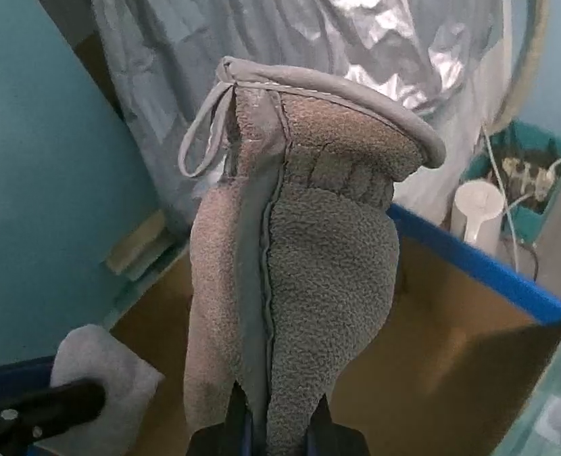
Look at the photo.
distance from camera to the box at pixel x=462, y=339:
28.5 centimetres.
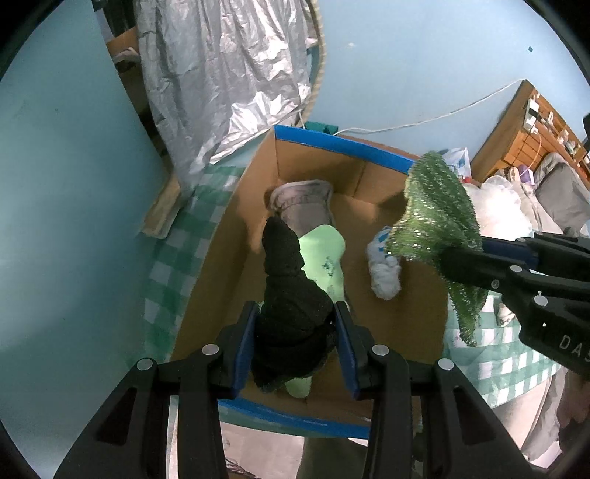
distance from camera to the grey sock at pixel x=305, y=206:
25.1 centimetres.
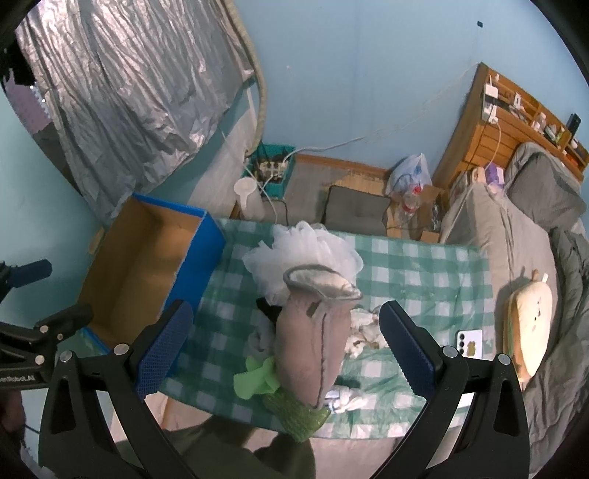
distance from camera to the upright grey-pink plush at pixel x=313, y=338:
25.0 centimetres.
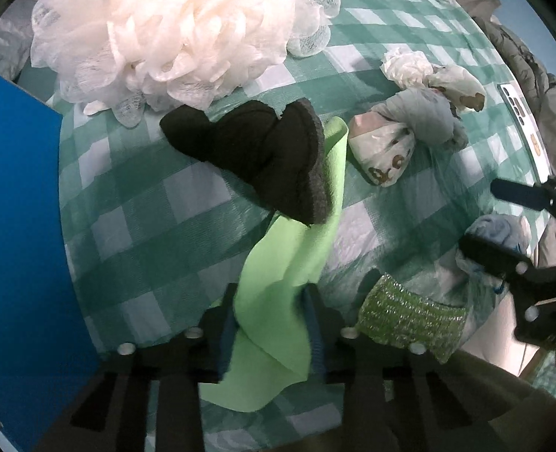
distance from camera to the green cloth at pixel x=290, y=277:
10.3 centimetres.
